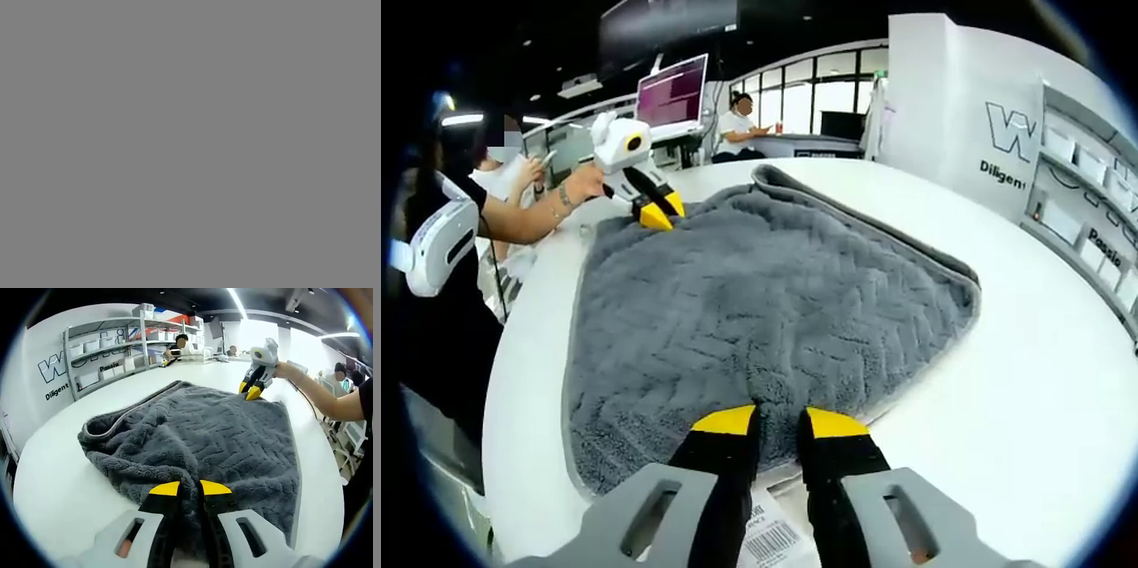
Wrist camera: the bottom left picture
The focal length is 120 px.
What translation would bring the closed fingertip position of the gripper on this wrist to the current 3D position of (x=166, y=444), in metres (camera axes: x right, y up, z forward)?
(-0.026, 0.029, 0.031)

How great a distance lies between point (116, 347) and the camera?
160.9 centimetres

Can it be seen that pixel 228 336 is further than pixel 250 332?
Yes

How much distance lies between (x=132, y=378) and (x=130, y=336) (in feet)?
8.05

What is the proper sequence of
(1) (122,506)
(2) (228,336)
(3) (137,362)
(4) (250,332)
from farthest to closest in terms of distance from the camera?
(2) (228,336) → (4) (250,332) → (3) (137,362) → (1) (122,506)

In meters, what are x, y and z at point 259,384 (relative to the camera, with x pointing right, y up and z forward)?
(0.185, 0.112, 0.272)

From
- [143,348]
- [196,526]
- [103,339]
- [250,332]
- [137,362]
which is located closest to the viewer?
[196,526]

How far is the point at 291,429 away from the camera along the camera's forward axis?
6.60 inches

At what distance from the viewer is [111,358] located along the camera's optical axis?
1998mm

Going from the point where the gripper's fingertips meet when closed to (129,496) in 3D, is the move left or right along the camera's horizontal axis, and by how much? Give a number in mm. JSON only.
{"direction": "left", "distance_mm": 60}

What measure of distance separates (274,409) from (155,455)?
0.25 metres

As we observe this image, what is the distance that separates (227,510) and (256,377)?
13.90 inches

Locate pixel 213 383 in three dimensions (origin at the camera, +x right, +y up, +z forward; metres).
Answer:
(0.092, 0.165, 0.446)

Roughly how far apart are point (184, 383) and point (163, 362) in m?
0.94

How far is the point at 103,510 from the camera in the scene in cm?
9.2

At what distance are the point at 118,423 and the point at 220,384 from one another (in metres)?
0.38

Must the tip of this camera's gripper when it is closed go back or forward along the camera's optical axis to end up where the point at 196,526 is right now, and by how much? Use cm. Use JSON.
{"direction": "back", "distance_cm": 4.9}

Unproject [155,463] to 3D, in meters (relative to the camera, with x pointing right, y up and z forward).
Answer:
(-0.038, -0.041, 0.133)

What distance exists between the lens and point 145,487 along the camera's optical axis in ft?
0.35

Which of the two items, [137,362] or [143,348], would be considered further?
[137,362]

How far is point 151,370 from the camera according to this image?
1015 mm

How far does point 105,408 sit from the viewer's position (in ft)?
1.12

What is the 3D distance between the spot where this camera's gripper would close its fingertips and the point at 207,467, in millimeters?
25

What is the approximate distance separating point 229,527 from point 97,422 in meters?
0.22

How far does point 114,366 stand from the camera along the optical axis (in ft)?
6.96

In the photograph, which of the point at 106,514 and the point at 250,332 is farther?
the point at 250,332

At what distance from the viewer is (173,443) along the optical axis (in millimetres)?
155
